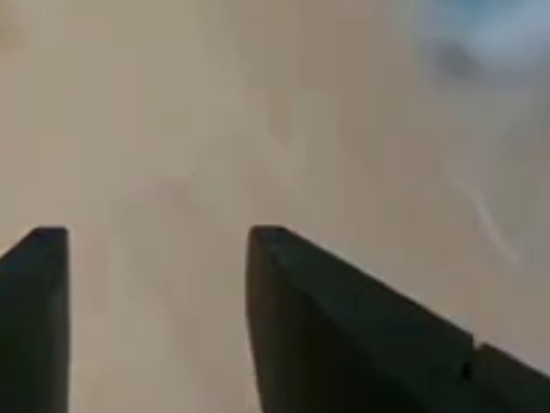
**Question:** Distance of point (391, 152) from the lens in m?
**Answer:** 0.240m

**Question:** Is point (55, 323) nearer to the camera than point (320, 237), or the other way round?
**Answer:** point (55, 323)

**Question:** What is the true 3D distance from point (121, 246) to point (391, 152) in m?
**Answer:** 0.071m

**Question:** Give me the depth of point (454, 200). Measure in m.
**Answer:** 0.239m

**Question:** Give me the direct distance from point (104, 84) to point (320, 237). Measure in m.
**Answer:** 0.067m

